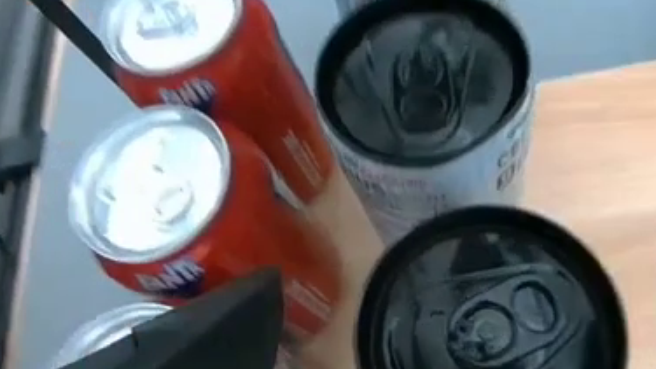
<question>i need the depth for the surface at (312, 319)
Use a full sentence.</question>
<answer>Measured from the camera, the surface at (312, 319) is 0.26 m away.</answer>
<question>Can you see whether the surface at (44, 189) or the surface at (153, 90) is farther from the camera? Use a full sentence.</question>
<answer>Between the surface at (44, 189) and the surface at (153, 90), the one lying at greater depth is the surface at (44, 189).</answer>
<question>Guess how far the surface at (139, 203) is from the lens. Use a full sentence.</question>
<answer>In this image, the depth of the surface at (139, 203) is roughly 0.19 m.</answer>
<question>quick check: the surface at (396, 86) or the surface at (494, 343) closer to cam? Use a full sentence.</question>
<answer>Measured from the camera, the closer of the surface at (396, 86) and the surface at (494, 343) is the surface at (494, 343).</answer>
